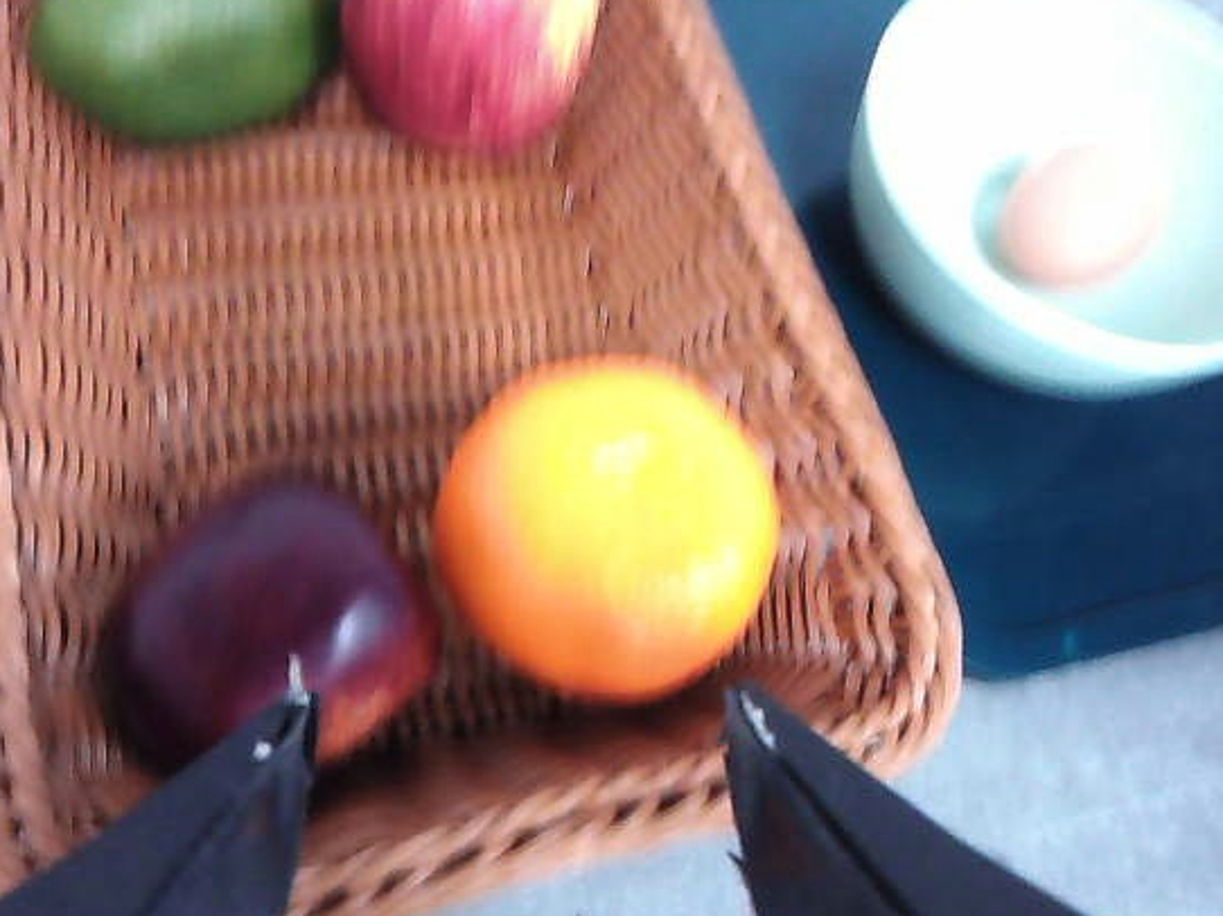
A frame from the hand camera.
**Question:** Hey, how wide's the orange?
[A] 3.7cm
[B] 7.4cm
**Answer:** B

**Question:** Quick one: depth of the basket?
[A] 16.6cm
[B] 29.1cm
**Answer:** B

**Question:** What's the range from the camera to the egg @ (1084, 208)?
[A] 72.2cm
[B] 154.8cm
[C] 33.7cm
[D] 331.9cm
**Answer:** C

